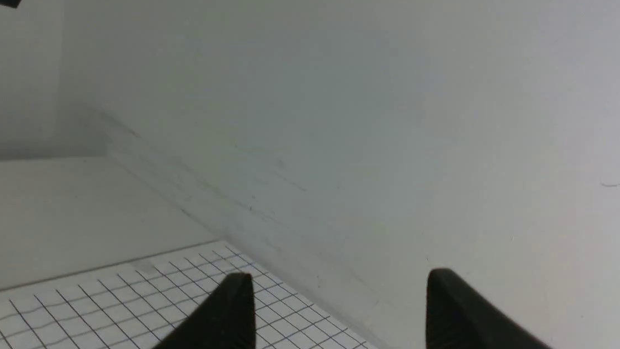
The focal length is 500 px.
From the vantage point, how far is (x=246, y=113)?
3.997 ft

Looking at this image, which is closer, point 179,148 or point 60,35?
point 179,148

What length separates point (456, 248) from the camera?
88.0cm

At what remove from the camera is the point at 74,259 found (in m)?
1.09

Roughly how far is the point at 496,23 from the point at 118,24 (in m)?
1.18

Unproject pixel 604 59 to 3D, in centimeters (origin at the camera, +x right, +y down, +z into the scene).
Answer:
(41.0, -16.1, 69.9)

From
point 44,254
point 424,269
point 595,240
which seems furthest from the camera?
point 44,254

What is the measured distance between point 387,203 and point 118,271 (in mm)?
590

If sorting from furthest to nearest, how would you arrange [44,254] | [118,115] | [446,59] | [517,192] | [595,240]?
1. [118,115]
2. [44,254]
3. [446,59]
4. [517,192]
5. [595,240]

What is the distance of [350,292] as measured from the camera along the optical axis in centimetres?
106.1

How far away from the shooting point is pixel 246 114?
1.22 metres

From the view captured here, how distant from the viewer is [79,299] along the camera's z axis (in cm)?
96.5

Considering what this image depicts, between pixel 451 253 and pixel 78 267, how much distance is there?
75.8 cm

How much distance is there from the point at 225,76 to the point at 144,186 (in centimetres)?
51.1

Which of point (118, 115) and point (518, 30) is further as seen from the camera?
point (118, 115)

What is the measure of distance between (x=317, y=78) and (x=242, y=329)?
0.98 m

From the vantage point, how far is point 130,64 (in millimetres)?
1540

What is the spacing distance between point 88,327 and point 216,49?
0.70m

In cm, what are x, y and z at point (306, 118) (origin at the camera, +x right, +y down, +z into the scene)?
(-0.7, -12.2, 108.9)

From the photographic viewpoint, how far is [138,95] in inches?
59.99

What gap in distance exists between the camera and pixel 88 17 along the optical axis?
5.536ft

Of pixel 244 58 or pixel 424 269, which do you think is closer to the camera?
pixel 424 269

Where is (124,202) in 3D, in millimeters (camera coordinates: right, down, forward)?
(-517, 79, 1422)
